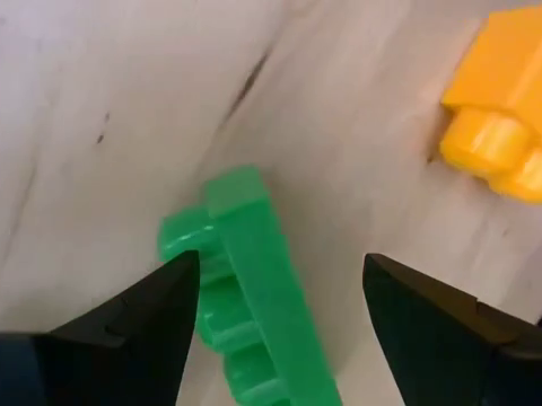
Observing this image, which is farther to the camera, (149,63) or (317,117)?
(317,117)

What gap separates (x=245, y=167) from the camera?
0.13 m

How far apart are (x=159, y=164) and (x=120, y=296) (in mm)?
61

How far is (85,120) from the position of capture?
0.362 ft

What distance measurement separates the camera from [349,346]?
0.18 metres

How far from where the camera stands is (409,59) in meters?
0.15

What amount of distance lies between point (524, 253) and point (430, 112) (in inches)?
4.40

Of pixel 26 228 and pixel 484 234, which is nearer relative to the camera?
pixel 26 228

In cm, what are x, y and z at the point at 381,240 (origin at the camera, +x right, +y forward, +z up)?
(5.0, 17.1, -1.7)

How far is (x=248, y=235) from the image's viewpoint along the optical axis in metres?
0.10

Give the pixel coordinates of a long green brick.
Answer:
(247, 294)

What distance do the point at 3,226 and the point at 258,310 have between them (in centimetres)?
8.6

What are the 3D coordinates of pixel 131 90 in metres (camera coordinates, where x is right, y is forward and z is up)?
(-0.045, 0.113, 0.036)

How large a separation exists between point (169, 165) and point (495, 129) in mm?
118

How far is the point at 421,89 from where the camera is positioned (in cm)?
15.3

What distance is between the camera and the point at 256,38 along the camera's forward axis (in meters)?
0.12

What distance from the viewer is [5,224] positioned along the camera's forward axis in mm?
110

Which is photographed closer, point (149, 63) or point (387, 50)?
point (149, 63)
